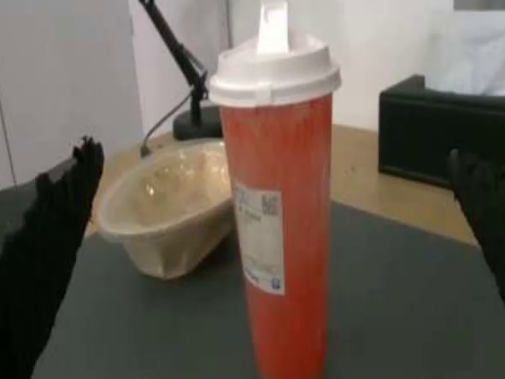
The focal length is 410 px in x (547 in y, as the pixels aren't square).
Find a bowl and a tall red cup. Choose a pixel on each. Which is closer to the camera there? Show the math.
Bowl: pixel (167, 208), depth ≈ 51.7 cm
Tall red cup: pixel (273, 97), depth ≈ 24.6 cm
Compare the depths: 24.6 < 51.7
Closer to the camera: tall red cup
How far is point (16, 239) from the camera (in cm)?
8.1
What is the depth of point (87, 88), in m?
1.20
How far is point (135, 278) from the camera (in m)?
0.47
